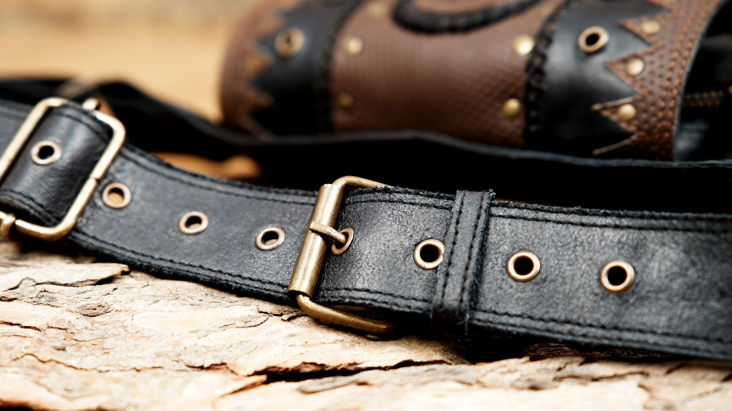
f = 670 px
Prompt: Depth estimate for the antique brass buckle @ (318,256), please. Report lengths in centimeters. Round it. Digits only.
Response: 21

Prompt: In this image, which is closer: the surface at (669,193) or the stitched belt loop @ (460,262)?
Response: stitched belt loop @ (460,262)

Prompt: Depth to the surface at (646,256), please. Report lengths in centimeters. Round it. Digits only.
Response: 19

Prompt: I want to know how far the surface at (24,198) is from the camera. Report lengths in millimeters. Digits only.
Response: 236

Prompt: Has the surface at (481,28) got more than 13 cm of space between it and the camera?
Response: Yes

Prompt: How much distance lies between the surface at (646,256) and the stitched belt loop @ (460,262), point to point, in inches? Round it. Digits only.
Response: 2

